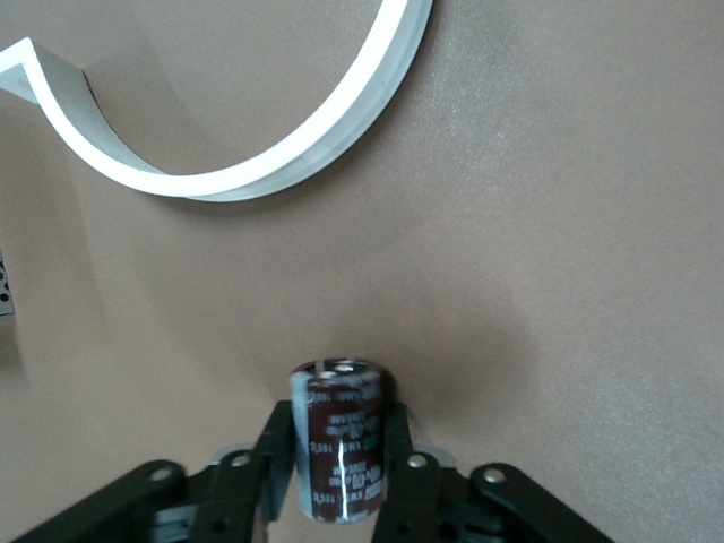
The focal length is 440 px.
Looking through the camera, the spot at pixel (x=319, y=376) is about 0.138 m away.
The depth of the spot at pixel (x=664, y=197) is 0.129 m.
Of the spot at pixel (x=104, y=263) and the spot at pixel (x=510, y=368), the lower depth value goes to the spot at pixel (x=510, y=368).
